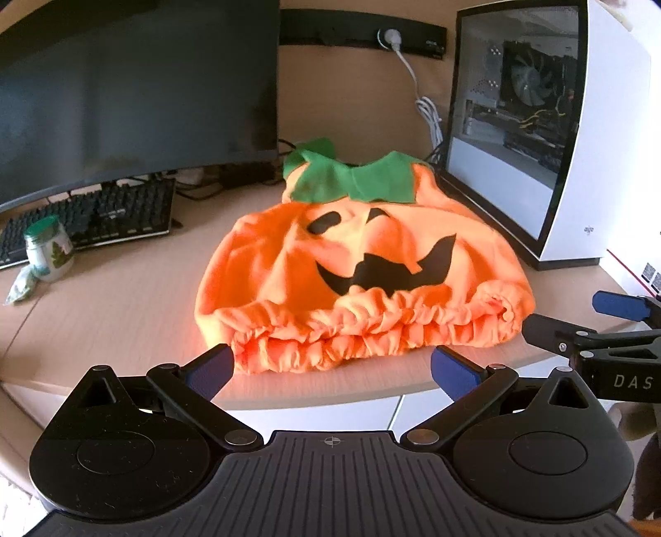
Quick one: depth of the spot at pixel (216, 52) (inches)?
14.0 inches
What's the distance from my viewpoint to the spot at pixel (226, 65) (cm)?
37.1 centimetres
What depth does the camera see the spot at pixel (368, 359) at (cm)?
27.2 centimetres
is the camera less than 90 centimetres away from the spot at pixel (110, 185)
Yep
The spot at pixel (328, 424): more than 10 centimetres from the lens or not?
Yep
